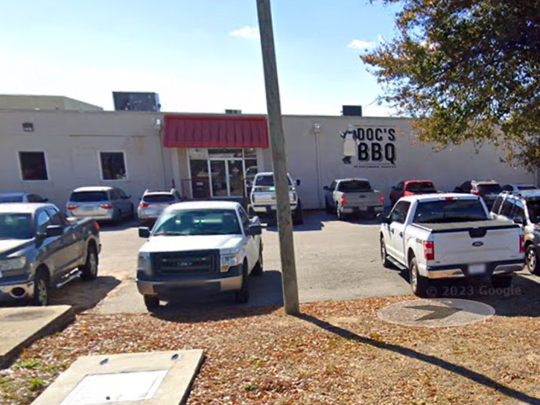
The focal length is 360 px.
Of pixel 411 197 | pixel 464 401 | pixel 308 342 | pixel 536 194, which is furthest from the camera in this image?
pixel 536 194

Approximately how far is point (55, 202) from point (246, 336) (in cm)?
1713

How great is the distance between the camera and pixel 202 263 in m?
5.64

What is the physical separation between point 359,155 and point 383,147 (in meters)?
1.70

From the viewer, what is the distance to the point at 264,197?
15.5 metres

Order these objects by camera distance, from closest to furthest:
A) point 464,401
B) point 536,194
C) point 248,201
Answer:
point 464,401, point 536,194, point 248,201

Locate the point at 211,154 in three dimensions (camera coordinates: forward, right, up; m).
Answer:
(20.01, -3.39, 2.67)

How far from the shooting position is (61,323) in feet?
15.1

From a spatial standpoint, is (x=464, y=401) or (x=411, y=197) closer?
(x=464, y=401)

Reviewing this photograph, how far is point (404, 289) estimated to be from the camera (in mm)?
7186

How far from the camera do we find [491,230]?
21.3ft

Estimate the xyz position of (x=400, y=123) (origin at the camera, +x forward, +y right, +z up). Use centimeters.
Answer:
(2314, 753, 469)

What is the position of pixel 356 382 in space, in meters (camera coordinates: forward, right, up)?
(3.42, 0.74, -1.61)

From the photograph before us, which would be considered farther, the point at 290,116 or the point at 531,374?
the point at 290,116

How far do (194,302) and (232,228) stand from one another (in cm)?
150

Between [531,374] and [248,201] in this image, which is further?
[248,201]

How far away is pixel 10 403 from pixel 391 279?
6847 mm

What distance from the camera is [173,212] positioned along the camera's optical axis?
274 inches

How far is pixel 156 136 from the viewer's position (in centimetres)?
1889

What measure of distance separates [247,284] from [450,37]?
6594 mm

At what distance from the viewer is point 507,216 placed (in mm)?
9597

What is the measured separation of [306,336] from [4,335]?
11.7 feet

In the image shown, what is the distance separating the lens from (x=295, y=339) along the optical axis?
4.44 meters
